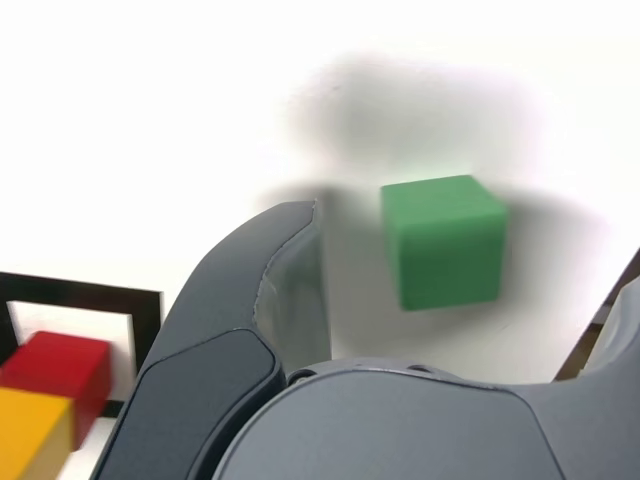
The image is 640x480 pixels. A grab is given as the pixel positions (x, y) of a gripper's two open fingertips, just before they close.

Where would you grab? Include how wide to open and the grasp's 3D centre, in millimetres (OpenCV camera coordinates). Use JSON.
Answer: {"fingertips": [[347, 231], [517, 231]], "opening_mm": 76, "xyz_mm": [51, -4, 173]}

